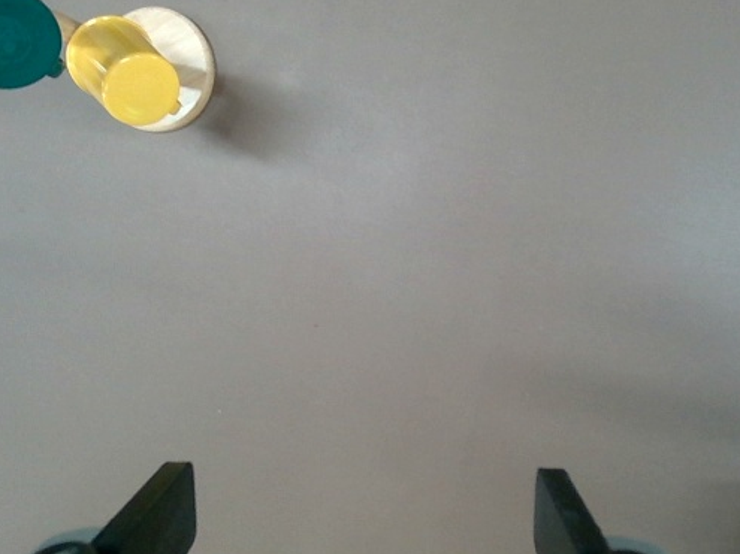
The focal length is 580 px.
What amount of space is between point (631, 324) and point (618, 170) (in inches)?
6.25

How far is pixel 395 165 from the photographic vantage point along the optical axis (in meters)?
0.61

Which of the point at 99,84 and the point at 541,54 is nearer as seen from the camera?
the point at 99,84

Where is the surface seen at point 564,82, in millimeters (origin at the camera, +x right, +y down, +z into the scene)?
(196, -196, 574)

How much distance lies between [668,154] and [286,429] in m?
0.50

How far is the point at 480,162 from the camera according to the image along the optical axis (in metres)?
0.60

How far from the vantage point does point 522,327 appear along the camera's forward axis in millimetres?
605

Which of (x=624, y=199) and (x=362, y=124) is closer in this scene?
(x=624, y=199)

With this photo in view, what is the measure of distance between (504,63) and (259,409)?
46.2 centimetres

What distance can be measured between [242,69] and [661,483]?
63.0cm

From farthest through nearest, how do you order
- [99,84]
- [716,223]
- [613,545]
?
[613,545], [716,223], [99,84]

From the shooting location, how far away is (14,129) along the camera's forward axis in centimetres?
68.7

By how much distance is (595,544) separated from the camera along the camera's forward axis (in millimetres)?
113

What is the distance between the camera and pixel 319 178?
62.9cm

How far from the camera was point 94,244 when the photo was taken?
2.242 ft

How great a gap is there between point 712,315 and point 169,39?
25.13 inches

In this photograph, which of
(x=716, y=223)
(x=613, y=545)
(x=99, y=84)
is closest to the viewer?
(x=99, y=84)

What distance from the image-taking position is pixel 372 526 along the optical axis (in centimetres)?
65.7

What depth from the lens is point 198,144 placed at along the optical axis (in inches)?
25.58

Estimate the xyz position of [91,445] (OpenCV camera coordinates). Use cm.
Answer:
(-33.4, 20.3, 71.1)

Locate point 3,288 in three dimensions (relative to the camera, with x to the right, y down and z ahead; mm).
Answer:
(-436, 14, 710)

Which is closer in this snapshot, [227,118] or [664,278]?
[664,278]

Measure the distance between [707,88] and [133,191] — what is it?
617mm
